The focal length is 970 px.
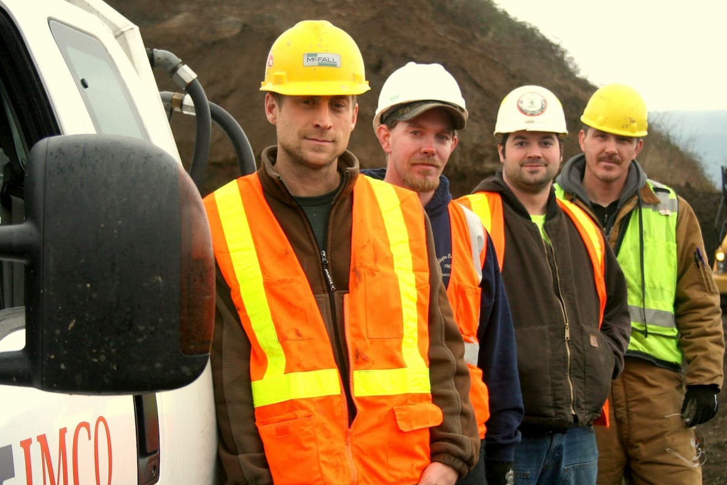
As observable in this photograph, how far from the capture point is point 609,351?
411cm

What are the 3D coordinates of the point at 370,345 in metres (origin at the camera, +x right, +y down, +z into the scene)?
(0.02, 0.28, 2.64)

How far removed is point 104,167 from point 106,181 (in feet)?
0.06

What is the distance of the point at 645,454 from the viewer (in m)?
4.57

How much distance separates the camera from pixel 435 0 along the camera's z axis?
20711mm

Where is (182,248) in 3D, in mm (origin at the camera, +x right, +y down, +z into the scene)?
(-242, 8, 1305)

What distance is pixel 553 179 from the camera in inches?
171

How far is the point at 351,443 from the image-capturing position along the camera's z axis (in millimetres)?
2586

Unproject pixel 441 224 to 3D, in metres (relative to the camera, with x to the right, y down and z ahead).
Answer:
(0.28, -0.06, 3.56)

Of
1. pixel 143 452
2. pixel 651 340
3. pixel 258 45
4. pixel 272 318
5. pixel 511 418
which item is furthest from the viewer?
pixel 258 45

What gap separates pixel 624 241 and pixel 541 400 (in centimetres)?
122

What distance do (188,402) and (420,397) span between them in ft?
2.24

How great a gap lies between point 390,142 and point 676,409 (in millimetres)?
2017

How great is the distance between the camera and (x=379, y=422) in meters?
2.60

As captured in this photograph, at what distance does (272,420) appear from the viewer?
2.58 metres

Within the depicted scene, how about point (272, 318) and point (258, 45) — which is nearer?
point (272, 318)

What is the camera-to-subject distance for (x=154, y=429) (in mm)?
2019

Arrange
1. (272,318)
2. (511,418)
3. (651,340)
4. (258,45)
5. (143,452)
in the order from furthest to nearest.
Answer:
(258,45), (651,340), (511,418), (272,318), (143,452)

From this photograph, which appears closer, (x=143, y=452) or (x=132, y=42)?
(x=143, y=452)

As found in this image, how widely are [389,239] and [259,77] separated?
14730 mm

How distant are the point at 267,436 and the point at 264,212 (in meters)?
0.64

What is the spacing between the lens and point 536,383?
3890mm
